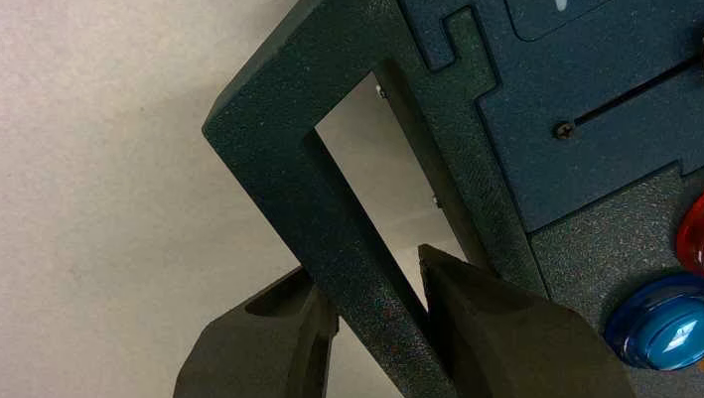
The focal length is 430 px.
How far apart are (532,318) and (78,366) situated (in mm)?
233

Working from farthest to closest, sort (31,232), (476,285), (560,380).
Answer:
(31,232), (476,285), (560,380)

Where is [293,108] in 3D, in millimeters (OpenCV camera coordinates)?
(-12, -18, 86)

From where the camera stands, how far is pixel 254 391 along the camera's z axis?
0.229 feet

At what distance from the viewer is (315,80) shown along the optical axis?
0.085 m

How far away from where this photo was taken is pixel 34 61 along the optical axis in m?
0.148

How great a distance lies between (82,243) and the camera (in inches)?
7.32

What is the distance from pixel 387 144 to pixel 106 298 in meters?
0.150

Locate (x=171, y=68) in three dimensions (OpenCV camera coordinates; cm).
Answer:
(-6.6, -4.8, 15.6)

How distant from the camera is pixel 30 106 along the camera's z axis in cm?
15.5

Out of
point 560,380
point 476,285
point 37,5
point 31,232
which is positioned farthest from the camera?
point 31,232

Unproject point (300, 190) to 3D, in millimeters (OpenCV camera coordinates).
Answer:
(-11, -2, 93)

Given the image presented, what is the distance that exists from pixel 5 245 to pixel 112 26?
0.357 ft

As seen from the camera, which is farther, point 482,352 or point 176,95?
point 176,95

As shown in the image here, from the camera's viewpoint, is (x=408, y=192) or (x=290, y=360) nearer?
(x=290, y=360)

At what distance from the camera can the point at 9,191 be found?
6.67 inches

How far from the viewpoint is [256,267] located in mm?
207

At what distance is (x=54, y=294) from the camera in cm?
19.7

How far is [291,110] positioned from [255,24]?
3.27 inches

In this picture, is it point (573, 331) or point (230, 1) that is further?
point (230, 1)

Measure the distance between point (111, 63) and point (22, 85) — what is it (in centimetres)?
3.3

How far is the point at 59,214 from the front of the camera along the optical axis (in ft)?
0.583

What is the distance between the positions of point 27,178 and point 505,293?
0.180 m
